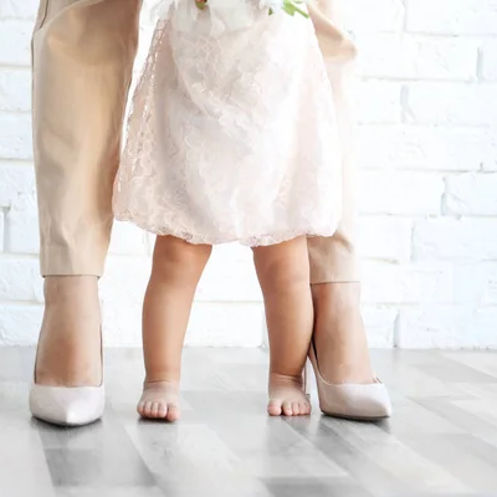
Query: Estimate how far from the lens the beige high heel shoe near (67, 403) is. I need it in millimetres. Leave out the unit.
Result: 1900
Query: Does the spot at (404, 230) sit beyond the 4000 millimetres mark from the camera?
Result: No
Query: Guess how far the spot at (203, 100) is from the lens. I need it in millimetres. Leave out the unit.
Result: 1920
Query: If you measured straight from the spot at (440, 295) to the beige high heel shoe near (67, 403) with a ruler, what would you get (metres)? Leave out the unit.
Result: 0.907
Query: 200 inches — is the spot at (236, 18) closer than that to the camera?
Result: Yes
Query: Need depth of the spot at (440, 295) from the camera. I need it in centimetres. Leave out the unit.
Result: 264.1
